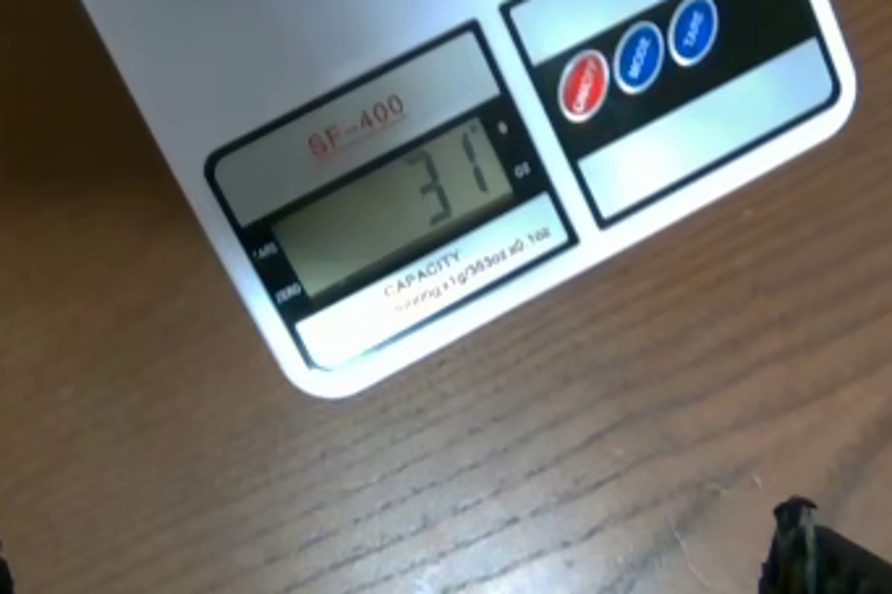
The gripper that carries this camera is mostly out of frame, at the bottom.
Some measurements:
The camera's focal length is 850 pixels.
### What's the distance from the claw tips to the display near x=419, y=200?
approx 11 centimeters

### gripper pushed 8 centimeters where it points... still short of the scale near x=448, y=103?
Yes.

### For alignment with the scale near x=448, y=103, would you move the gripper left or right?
Going by the photo, right.

